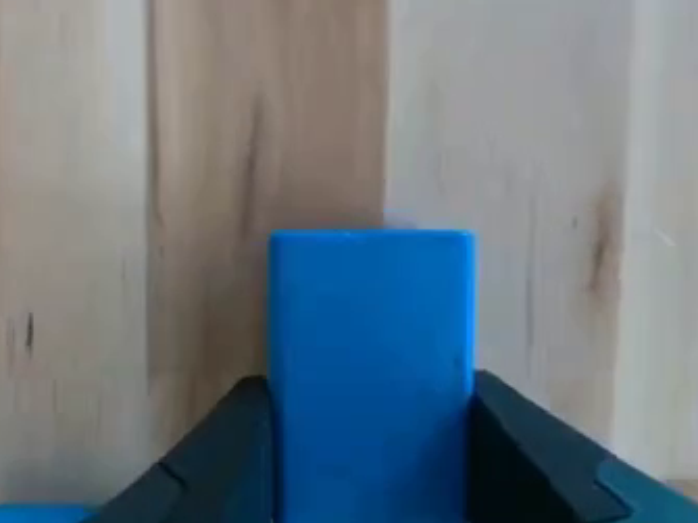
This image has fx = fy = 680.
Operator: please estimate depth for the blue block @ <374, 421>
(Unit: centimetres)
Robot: 9.8 cm.
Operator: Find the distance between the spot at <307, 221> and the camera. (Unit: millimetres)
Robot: 126 mm.
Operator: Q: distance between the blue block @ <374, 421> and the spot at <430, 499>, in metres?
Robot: 0.014 m.
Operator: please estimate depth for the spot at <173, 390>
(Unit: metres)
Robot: 0.126 m.
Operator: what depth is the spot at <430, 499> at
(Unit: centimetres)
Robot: 9.9 cm.
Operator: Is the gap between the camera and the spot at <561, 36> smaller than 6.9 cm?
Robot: No.
